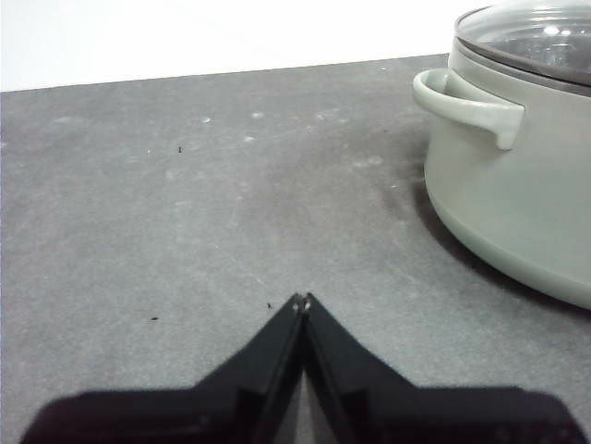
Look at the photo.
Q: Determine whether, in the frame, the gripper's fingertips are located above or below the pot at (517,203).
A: Below
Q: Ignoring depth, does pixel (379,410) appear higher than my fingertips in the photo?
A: No
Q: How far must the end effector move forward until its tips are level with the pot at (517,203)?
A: 11 centimetres
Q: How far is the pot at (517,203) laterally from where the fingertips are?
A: Right by 12 centimetres
